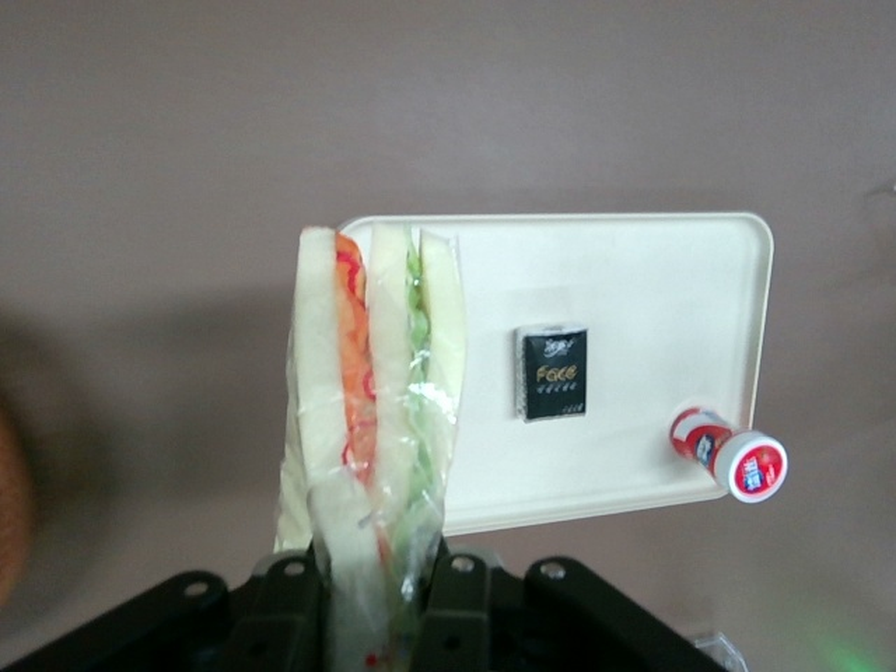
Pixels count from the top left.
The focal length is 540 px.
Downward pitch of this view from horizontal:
73 degrees
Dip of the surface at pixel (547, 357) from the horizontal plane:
8 degrees
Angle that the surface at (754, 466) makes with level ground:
2 degrees
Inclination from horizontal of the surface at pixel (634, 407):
0 degrees
